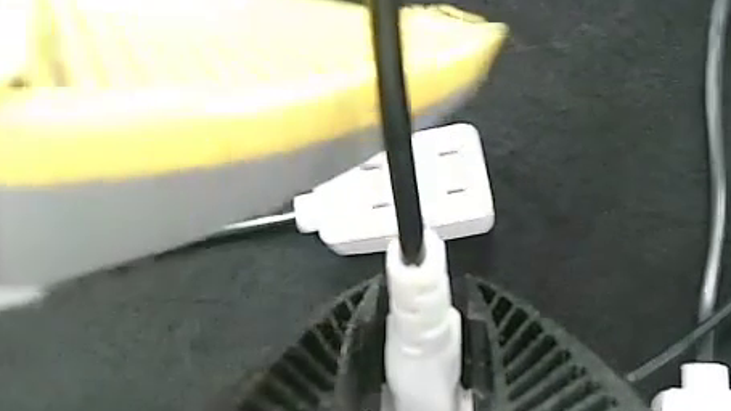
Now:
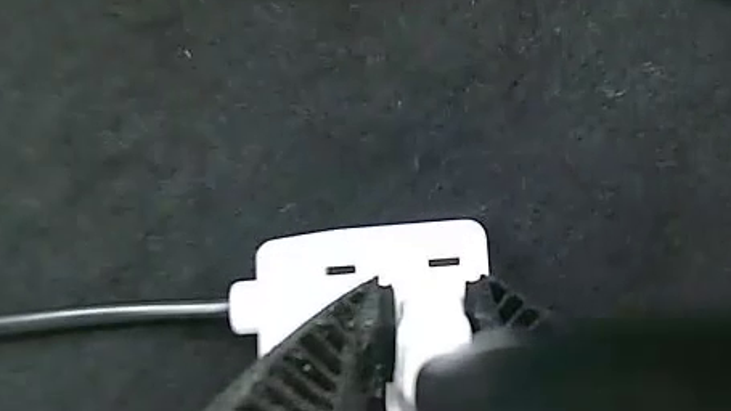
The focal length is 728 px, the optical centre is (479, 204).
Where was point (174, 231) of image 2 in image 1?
hidden
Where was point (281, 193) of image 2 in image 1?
hidden
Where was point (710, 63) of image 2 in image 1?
[631, 21]
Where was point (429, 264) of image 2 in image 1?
[431, 154]
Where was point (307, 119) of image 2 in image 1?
hidden
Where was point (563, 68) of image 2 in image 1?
[522, 32]
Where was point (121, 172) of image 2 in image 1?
hidden
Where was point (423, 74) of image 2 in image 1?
hidden
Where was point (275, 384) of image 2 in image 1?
on the gripper
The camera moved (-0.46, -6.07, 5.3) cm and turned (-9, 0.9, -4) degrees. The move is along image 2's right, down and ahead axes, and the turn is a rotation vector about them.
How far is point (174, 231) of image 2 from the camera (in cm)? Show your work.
In image 1: hidden, so can't triangulate
Depth ≈ 17.1 cm
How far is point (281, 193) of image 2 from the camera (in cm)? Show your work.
In image 1: hidden, so can't triangulate
Depth ≈ 17.3 cm
